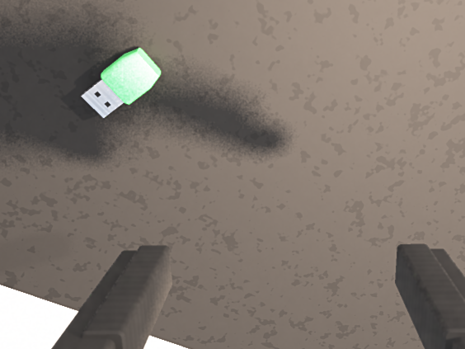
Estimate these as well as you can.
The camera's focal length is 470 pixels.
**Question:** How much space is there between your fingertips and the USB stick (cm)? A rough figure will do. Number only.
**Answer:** 10

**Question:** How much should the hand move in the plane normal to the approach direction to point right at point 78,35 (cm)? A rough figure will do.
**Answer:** 8 left / 6 up

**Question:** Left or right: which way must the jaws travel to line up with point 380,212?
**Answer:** right

